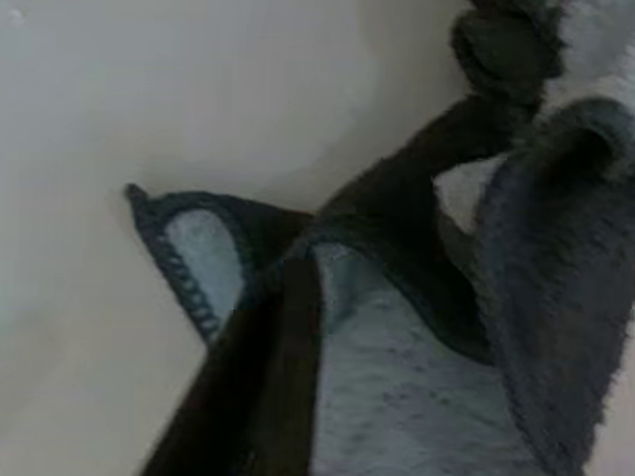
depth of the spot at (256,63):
216 mm
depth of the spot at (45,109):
209 mm
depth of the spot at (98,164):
212 mm
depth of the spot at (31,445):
211 mm
